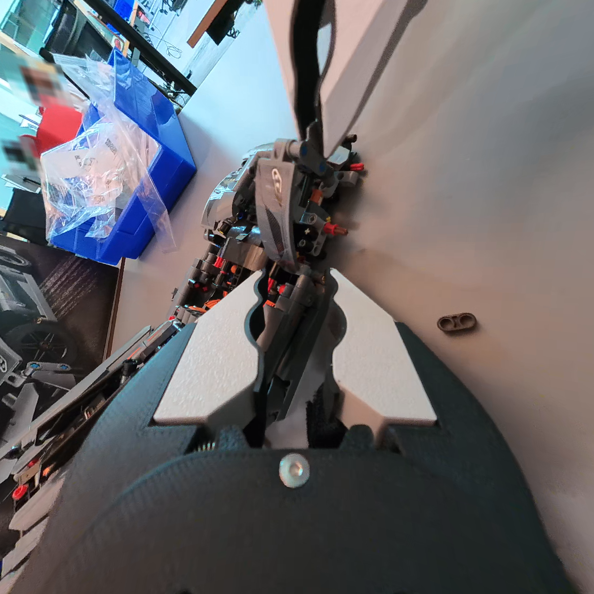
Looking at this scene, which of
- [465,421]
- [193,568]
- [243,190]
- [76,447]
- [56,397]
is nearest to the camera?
[193,568]

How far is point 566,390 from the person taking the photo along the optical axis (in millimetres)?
94

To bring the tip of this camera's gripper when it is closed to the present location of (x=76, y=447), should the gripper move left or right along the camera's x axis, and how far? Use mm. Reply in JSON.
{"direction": "left", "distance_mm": 112}

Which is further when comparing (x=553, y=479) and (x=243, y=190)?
(x=243, y=190)

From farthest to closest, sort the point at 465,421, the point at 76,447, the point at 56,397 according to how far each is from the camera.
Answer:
the point at 56,397 > the point at 76,447 > the point at 465,421

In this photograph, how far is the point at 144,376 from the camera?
2.85 inches

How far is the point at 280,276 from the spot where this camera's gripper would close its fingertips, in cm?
1.3

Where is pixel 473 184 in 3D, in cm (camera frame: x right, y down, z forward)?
(9.1, -5.8, 12.9)

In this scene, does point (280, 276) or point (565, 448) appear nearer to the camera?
point (565, 448)

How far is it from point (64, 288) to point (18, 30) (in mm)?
7669

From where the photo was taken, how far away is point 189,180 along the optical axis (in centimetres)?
35.0

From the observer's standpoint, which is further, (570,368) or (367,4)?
(570,368)

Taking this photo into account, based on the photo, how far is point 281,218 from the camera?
0.127m

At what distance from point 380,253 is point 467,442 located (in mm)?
113

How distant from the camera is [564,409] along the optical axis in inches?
3.65

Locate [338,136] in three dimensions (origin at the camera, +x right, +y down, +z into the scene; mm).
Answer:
(18, -69, 107)

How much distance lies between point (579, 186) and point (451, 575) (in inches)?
5.73

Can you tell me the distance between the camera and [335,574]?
38 mm

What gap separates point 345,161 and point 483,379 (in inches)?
5.85

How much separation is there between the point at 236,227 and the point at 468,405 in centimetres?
16.9

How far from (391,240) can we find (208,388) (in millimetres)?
129

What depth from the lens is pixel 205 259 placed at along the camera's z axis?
0.694 feet

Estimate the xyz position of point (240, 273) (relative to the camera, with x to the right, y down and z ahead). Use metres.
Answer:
(-0.040, -0.016, 0.175)

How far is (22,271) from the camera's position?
356mm

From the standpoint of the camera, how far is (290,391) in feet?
0.502

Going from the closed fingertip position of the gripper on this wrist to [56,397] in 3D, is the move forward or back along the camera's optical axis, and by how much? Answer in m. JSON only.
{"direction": "forward", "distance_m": 0.200}

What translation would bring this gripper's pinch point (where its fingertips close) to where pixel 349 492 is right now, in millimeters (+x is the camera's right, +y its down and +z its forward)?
(10, 52, -106)
